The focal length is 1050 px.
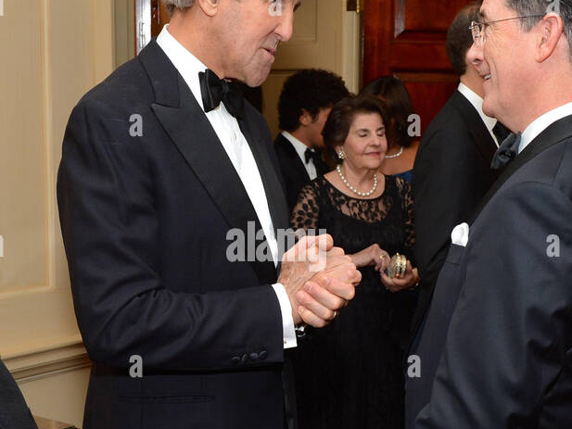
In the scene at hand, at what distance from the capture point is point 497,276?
1693mm

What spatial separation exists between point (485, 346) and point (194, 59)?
95 cm

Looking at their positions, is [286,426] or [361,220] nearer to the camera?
[286,426]

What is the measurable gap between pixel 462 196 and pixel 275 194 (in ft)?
3.20

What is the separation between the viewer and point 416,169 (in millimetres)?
3290

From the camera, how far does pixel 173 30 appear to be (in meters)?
2.29

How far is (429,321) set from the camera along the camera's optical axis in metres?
1.89

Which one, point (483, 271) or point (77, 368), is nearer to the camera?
point (483, 271)

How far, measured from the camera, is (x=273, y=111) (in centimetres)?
609

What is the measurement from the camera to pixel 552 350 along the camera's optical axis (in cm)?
167

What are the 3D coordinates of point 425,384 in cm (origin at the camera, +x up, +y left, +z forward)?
(-31, -25, 190)

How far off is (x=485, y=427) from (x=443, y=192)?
158cm

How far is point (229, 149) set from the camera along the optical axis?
90.9 inches

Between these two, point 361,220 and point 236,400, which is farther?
point 361,220

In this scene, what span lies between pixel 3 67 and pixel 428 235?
1731mm

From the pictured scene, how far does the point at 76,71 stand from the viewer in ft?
13.7

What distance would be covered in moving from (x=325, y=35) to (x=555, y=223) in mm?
4195

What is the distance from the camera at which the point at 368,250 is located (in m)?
4.22

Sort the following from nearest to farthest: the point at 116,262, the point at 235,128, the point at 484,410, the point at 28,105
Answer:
1. the point at 484,410
2. the point at 116,262
3. the point at 235,128
4. the point at 28,105

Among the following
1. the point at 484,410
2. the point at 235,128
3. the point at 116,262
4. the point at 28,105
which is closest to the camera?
the point at 484,410

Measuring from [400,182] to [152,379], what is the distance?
258 cm

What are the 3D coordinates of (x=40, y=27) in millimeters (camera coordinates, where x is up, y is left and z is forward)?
(708, 932, 4021)

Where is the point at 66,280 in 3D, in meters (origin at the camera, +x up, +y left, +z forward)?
(-0.26, 0.87, 4.13)
